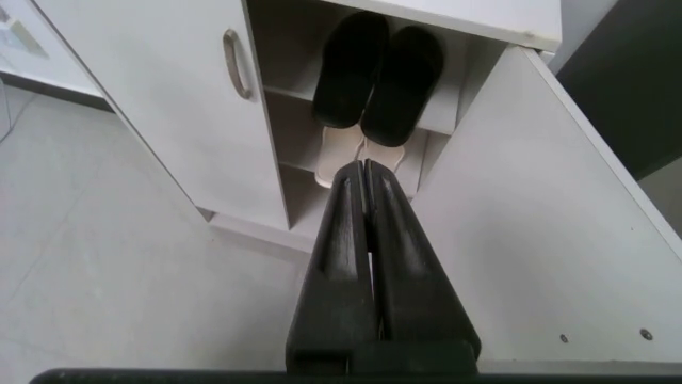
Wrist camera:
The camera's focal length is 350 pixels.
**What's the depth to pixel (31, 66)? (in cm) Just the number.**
115.2

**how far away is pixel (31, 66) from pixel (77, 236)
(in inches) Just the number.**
23.2

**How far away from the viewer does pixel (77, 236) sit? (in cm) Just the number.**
109.1

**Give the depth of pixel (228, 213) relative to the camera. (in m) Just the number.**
0.967

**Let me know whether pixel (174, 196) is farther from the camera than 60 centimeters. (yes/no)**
Yes.

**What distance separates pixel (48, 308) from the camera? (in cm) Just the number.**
101.2

